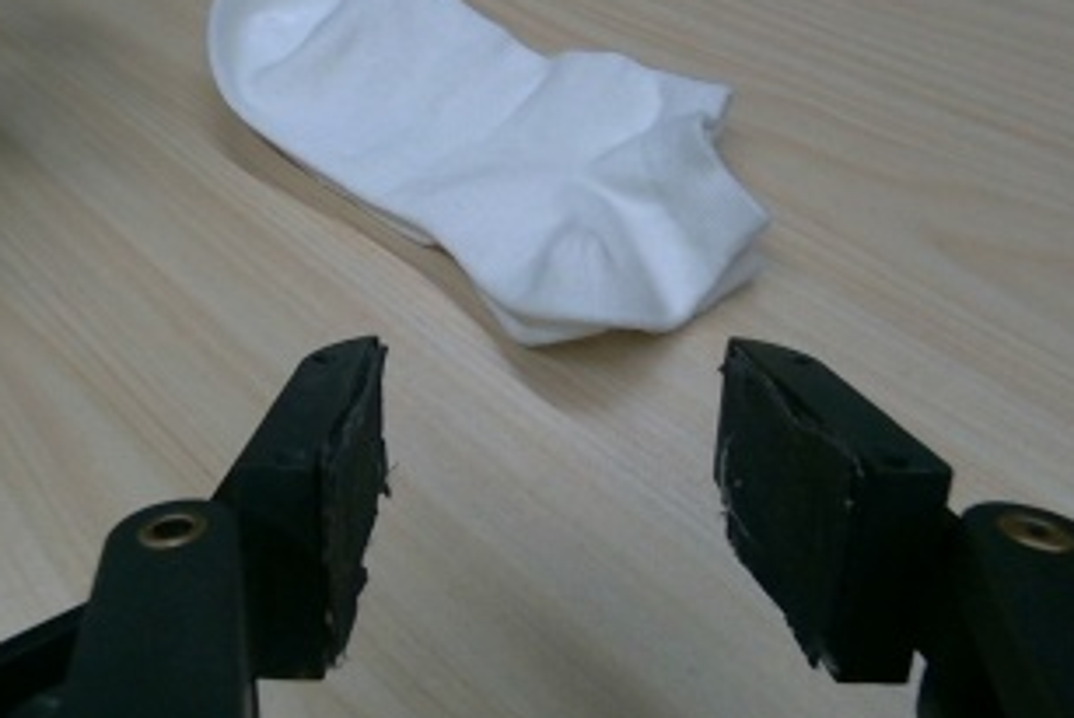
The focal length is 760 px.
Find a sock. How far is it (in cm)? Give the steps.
Pixel: (498, 145)
Opposite edges: (213, 65), (755, 263)
Size in the image = √((755 - 213)² + (263 - 65)²) = 577 px
Physical size ≈ 16.6 cm
Distance = focal length · physical size / size in the image = 760 · 16.6 / 577 = 21.9 cm
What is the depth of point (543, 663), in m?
0.14
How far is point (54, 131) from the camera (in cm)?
24.3
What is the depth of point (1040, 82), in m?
0.22
